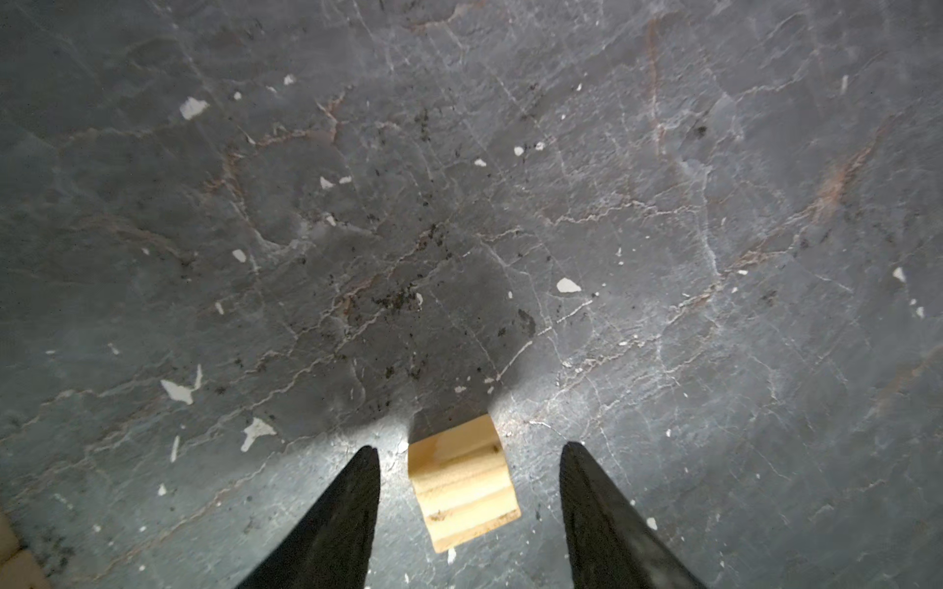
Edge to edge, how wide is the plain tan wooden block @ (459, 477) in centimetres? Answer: 2.9
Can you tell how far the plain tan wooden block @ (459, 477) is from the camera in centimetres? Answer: 10.3
